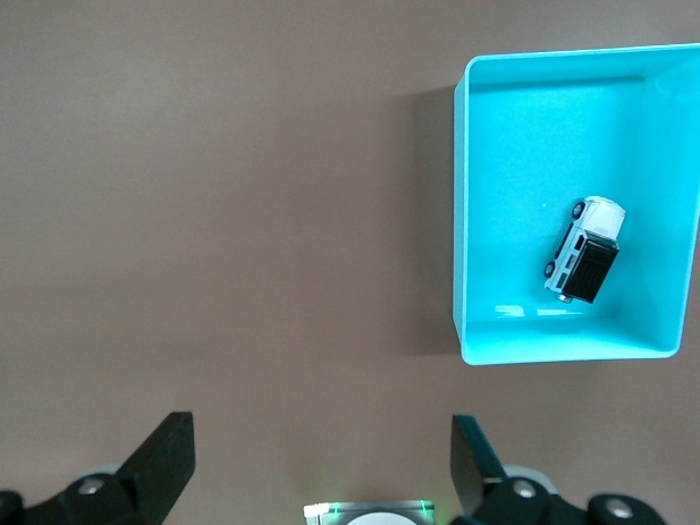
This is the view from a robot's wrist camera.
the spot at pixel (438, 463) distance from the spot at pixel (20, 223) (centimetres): 65
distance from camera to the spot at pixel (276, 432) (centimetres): 63
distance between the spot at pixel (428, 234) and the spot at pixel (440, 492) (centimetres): 40
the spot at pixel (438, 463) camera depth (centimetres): 64
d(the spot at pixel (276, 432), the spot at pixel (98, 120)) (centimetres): 47
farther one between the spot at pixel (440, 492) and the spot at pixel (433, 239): spot at pixel (440, 492)
